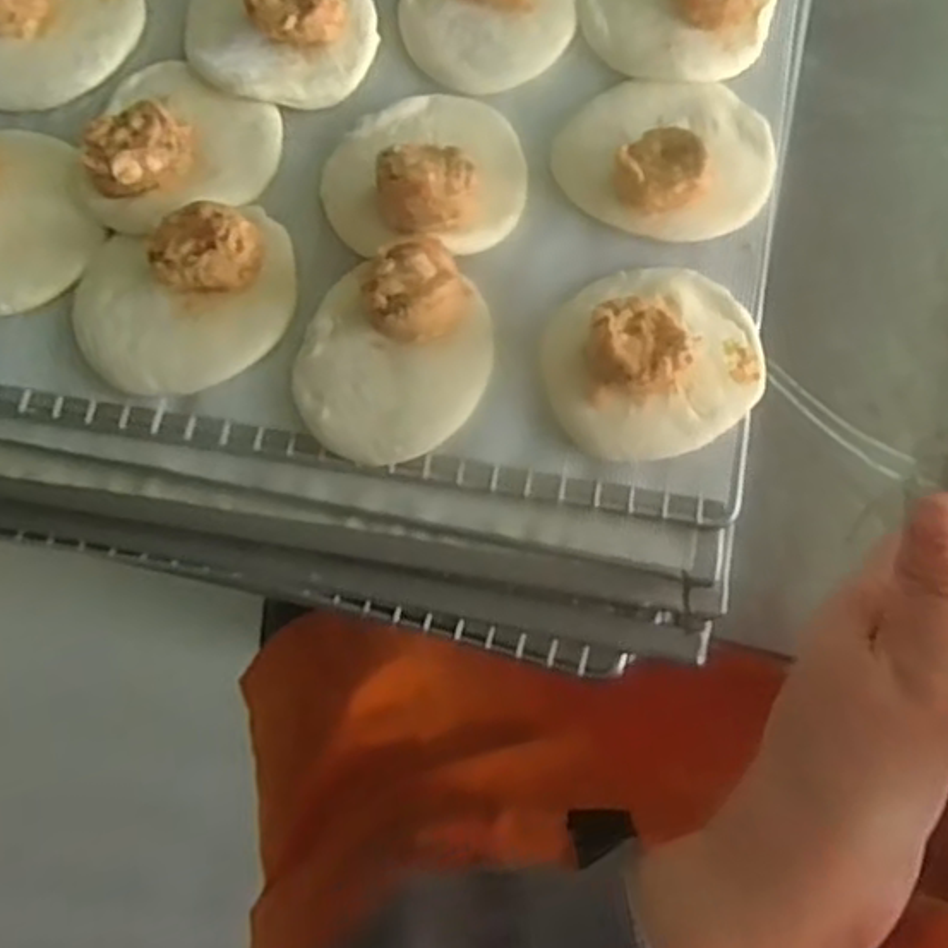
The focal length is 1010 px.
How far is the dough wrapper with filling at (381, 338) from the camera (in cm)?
40.5
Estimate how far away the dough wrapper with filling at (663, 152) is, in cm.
43.8
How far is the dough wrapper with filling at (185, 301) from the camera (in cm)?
40.8
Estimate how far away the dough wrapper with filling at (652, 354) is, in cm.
40.6
